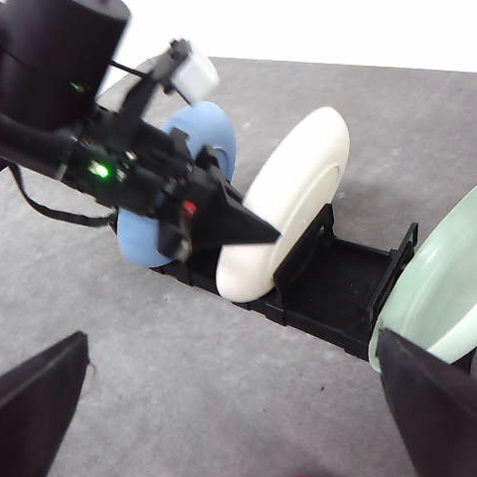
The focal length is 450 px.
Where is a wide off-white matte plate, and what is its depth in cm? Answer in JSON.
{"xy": [298, 179], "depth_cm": 35.1}
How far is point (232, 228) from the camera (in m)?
0.342
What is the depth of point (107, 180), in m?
0.312
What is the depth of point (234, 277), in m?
0.375
